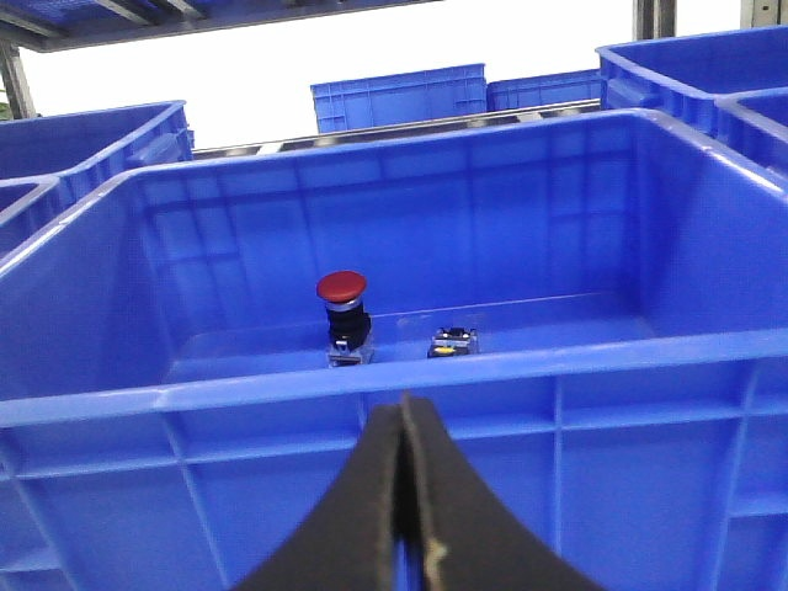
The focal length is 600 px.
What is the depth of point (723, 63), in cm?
73.1
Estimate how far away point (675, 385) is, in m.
0.205
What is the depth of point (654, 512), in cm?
23.2
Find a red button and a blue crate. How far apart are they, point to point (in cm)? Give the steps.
Red button: pixel (342, 286), depth: about 44.5 cm
Blue crate: pixel (425, 95), depth: about 136.3 cm
Difference in the image plane: about 43.7 cm
Depth difference = 136.3 - 44.5 = 91.8 cm
Total distance = sqrt(difference in the image plane^2 + depth difference^2) = sqrt(43.7^2 + 91.8^2) = 101.7 cm
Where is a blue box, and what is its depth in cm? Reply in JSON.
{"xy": [655, 79], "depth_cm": 56.0}
